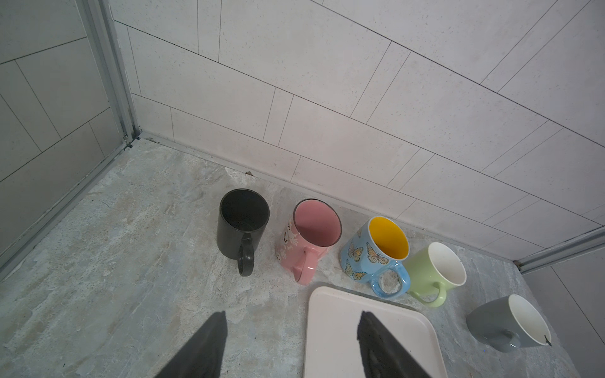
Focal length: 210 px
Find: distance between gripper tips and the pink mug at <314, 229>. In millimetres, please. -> About 309 mm
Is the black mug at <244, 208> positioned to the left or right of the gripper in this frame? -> Left
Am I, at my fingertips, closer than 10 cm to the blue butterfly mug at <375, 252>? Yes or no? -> No
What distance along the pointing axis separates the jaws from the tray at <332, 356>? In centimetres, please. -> About 14.0 cm
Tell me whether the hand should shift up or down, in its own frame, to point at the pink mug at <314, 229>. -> Down
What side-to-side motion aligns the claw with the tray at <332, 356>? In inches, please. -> 2.7 in right
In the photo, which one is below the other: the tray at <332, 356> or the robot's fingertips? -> The tray at <332, 356>
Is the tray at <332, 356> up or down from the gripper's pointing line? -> Down
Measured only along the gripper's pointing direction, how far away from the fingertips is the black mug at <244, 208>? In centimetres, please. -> About 28.2 cm
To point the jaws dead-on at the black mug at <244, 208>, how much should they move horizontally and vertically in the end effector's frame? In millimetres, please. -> 84 mm left, then 97 mm down
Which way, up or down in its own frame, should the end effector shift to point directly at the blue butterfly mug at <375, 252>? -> Down
